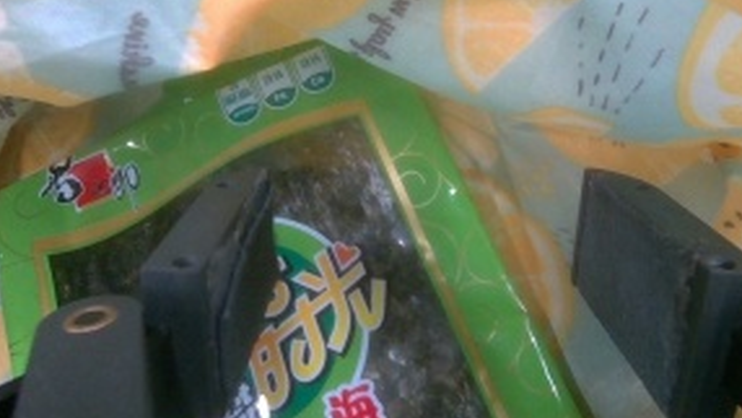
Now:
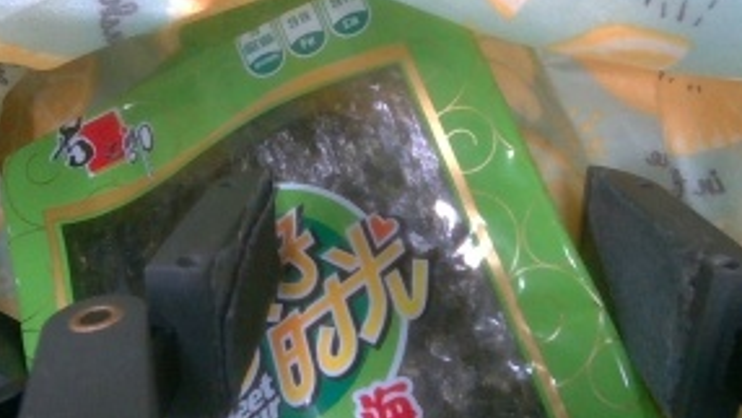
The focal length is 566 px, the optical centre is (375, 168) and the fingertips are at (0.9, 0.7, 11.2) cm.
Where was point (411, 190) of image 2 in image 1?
[370, 222]
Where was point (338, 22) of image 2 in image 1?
[307, 80]
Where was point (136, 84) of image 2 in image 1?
[121, 129]
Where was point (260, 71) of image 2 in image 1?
[238, 120]
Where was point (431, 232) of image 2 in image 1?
[388, 256]
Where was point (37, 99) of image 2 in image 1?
[29, 142]
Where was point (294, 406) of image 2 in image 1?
[271, 409]
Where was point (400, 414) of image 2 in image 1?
[364, 410]
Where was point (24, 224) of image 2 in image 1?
[12, 255]
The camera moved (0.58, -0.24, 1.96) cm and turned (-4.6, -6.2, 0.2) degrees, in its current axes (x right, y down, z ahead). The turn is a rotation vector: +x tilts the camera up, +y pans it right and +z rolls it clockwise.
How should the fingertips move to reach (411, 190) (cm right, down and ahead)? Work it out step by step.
Match in image 1: (370, 222)
Lens distortion: small
Corrected for the turn = (370, 222) rotated by (4.6, 6.2, -0.2) degrees = (431, 176)
Parallax in x = 431 - 411 = 20 px
Pixels from centre = 431 - 375 = 56 px
Depth = (focal length · move right - pixels from centre · move ahead) / parallax = (566 · 0.58 - 56 · 1.96) / 20 = (328.28 - 109.76) / 20 = 218.52 / 20 = 10.9 cm
Right of the camera = (x - centre x) · depth / focal length = (411 - 375) · 10.9 / 566 = 0.7 cm
Down from the camera = (y - centre y) · depth / focal length = (190 - 168) · 10.9 / 566 = 0.4 cm
Offset = (right, down, depth) - fingertips = (0.7, 0.4, 10.9) - (0.9, 0.7, 11.2) = (-0.2, -0.3, -0.3) cm
Between the fingers? yes
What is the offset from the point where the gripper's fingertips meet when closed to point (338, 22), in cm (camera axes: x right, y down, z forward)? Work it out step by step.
Match in image 1: (307, 80)
Lens distortion: small
Corrected for the turn = (307, 80) rotated by (4.6, 6.2, -0.2) degrees = (368, 34)
Parallax in x = 368 - 338 = 30 px
Pixels from centre = 368 - 375 = -7 px
Depth = (focal length · move right - pixels from centre · move ahead) / parallax = (566 · 0.58 - (-7) · 1.96) / 30 = (328.28 - (-13.72)) / 30 = 342 / 30 = 11.4 cm
Right of the camera = (x - centre x) · depth / focal length = (338 - 375) · 11.4 / 566 = -0.7 cm
Down from the camera = (y - centre y) · depth / focal length = (22 - 168) · 11.4 / 566 = -2.9 cm
Offset = (right, down, depth) - fingertips = (-0.7, -2.9, 11.4) - (0.9, 0.7, 11.2) = (-1.6, -3.6, 0.2) cm
Between the fingers? no
